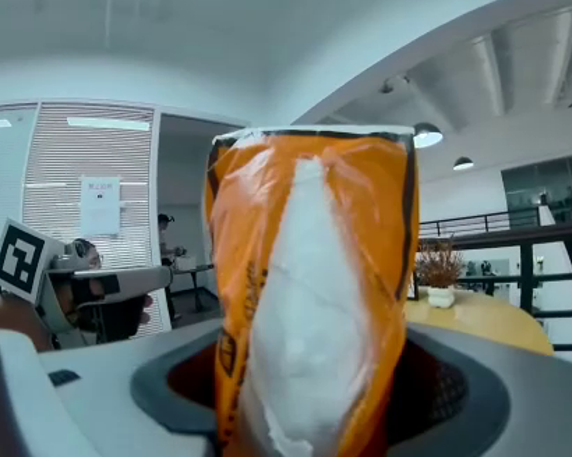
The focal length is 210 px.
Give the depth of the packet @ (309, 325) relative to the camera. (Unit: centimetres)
About 7.1 cm.
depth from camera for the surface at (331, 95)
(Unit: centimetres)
About 137.4 cm.
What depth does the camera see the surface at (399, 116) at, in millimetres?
About 3816 mm.
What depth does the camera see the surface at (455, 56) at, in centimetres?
About 207.6 cm.
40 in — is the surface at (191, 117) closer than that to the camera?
No.
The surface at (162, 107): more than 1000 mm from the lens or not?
Yes.
